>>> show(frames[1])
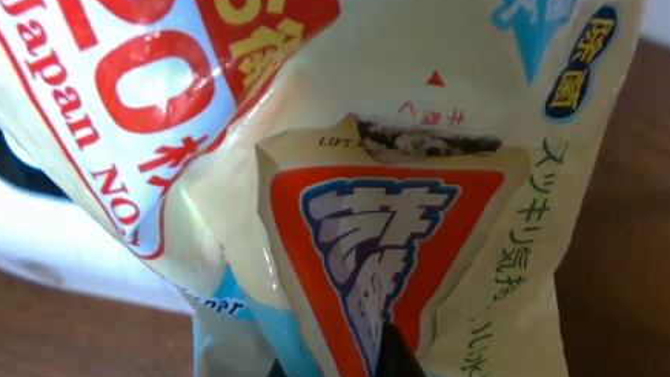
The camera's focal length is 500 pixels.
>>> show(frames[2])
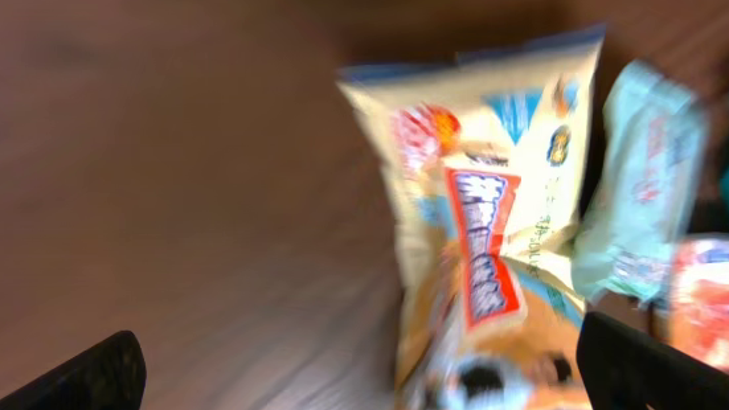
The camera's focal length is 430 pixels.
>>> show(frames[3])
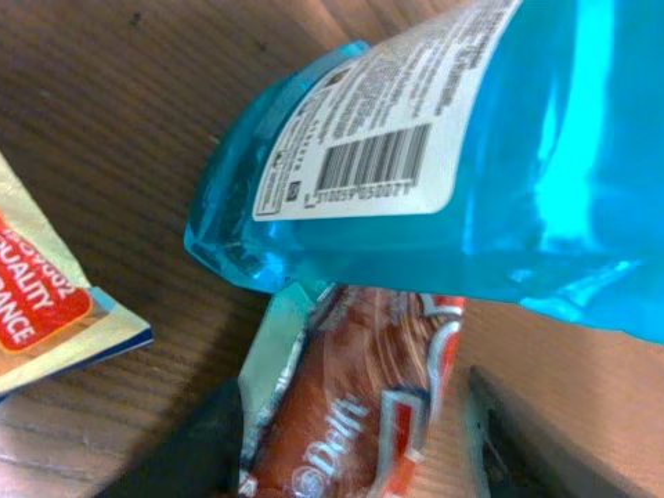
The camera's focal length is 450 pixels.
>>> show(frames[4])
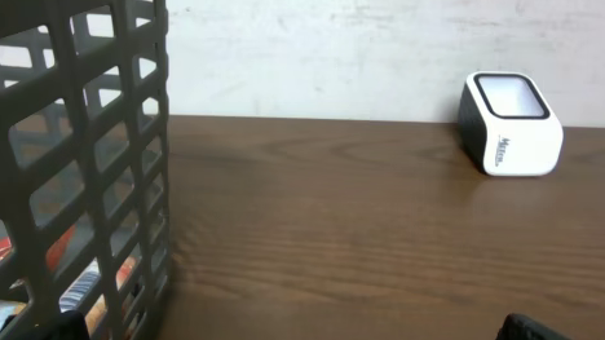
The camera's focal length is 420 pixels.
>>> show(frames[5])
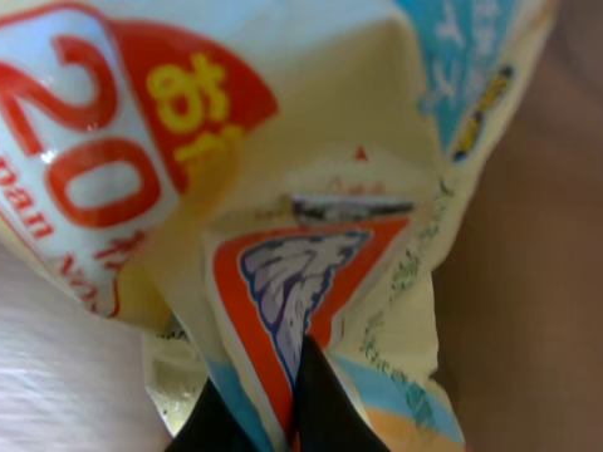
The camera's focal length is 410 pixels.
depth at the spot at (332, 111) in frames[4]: 61.2cm
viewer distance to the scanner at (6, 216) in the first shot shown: 9.7cm
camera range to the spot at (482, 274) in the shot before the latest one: 34.5cm
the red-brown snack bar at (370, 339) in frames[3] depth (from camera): 10.7cm
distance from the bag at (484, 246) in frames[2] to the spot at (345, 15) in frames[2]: 15.6cm
